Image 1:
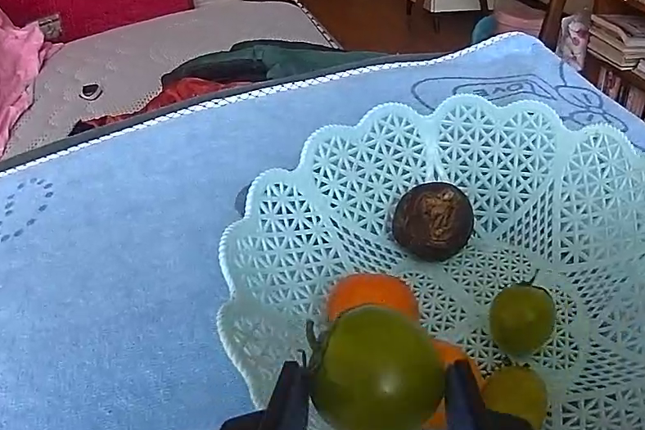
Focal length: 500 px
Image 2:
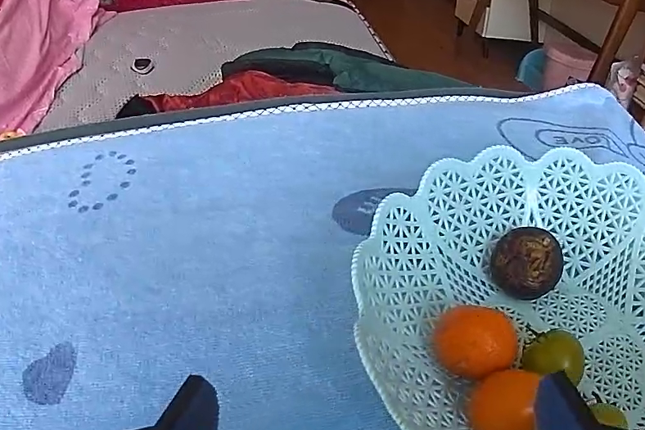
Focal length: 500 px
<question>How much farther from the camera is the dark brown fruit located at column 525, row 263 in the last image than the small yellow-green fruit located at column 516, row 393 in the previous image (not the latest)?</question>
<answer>8.3cm</answer>
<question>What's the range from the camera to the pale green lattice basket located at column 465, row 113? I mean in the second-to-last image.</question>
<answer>26.9cm</answer>
